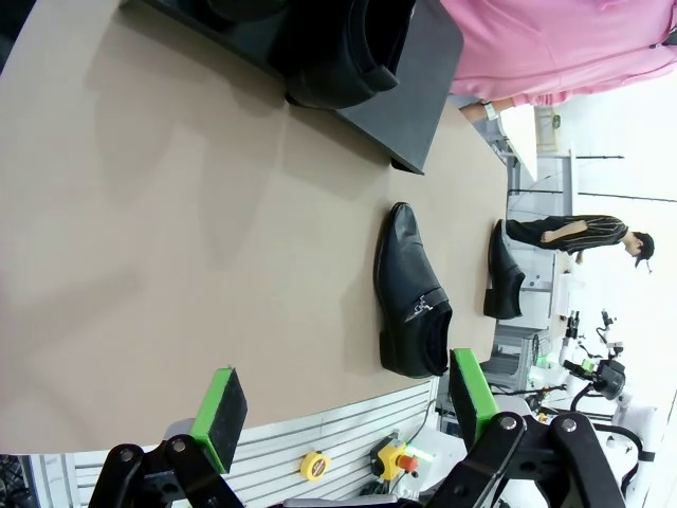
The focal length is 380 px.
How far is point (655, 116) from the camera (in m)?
2.745
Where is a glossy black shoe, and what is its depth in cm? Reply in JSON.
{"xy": [413, 298], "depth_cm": 54.6}
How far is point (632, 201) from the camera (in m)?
2.913
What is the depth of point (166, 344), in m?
0.323
